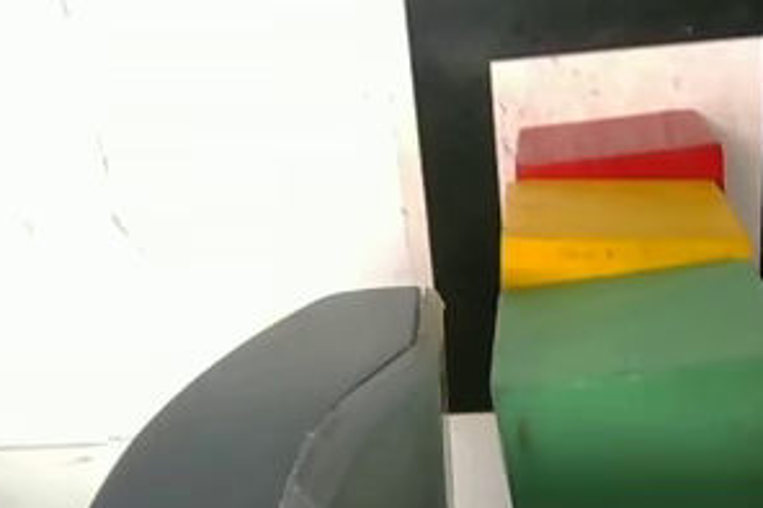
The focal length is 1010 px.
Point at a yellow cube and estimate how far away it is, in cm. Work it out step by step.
Location: (622, 233)
Endpoints: (503, 235), (734, 210)
Span in pixels = √((734 - 503)² + (235 - 210)²) = 232 px
True span ≈ 4.2 cm
Distance from the camera = focal length · true span / span in pixels = 1010 · 4.2 / 232 = 18.3 cm
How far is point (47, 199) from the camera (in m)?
0.251
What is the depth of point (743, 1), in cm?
21.8
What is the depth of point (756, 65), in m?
0.224
